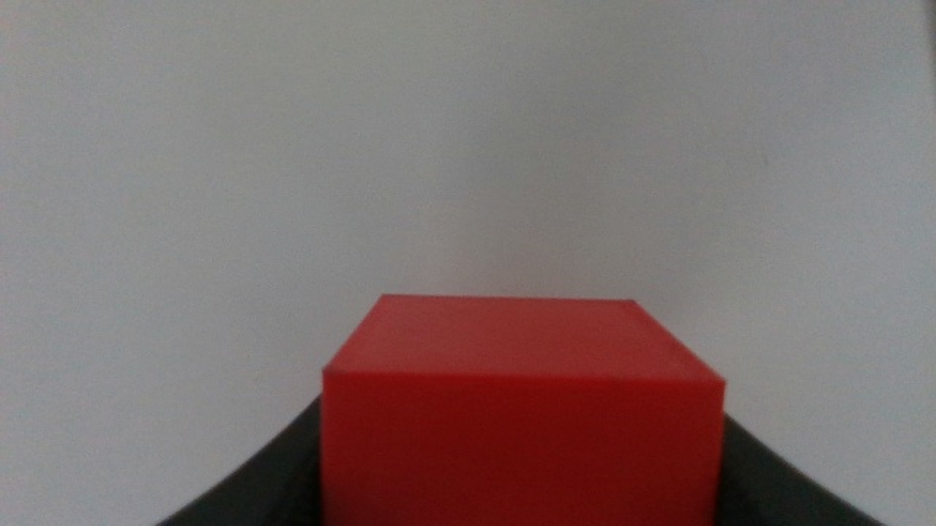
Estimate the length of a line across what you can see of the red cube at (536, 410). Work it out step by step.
True span ≈ 5.5 cm
Opposite edges: (321, 410), (723, 410)
Apparent span = 723 - 321 = 402 px
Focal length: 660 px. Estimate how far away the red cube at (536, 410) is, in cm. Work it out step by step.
Depth = focal length * true span / apparent span = 660 * 5.5 / 402 = 9.0 cm
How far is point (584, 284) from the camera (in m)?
0.17
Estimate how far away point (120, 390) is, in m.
0.17
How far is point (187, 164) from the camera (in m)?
0.16
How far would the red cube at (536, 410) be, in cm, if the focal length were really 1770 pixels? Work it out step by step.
Depth = focal length * true span / apparent span = 1770 * 5.5 / 402 = 24.2 cm
